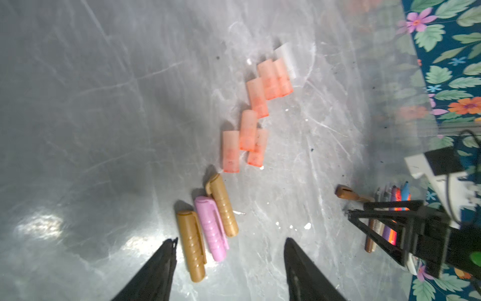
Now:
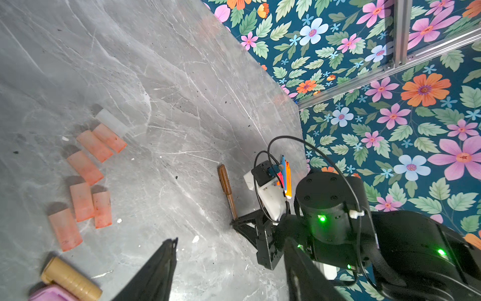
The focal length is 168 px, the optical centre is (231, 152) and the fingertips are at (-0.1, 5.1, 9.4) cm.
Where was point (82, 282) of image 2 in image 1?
[230, 210]
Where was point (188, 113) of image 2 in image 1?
[339, 83]
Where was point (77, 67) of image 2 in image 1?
out of view
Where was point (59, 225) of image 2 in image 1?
[230, 144]
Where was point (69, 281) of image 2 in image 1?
[223, 203]
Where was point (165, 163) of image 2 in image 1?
[308, 129]
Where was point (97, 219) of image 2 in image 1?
[252, 155]
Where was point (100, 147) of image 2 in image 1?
[274, 83]
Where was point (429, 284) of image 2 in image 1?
out of view
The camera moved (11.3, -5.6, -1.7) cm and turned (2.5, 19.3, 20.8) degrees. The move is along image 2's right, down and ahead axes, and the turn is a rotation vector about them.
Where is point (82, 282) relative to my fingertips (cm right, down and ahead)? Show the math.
Match in image 1: (230, 210)
Lens distortion: small
With the camera's turn undone = (230, 210) rotated by (-2.5, -19.3, -20.8) degrees = (196, 228)
Disparity in x = 196 − 82 = 114 px
Pixels from centre = 196 − 231 = -35 px
Depth = (focal length × move right − pixels from centre × move ahead) / disparity = (168 × 11.3 − (-35) × (-1.7)) / 114 = (1898.4 − 59.5) / 114 = 1838.9 / 114 = 16.1 cm
Right of the camera ≈ -14.2 cm
Down from the camera ≈ 11.7 cm
Offset = (right, down, depth) − fingertips = (-14.2, 11.7, 16.1) − (-0.1, 5.1, 9.4) = (-14.1, 6.6, 6.7) cm
Between the fingers? no
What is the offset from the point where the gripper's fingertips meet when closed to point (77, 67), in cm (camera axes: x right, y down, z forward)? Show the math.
Match in image 1: out of view, so can't triangulate
Depth by eye ≈ 20.4 cm
Right of the camera ≈ -18.7 cm
Down from the camera ≈ -9.7 cm
Offset = (right, down, depth) − fingertips = (-18.7, -9.7, 20.4) − (-0.1, 5.1, 9.4) = (-18.6, -14.8, 11.0) cm
Between the fingers? no
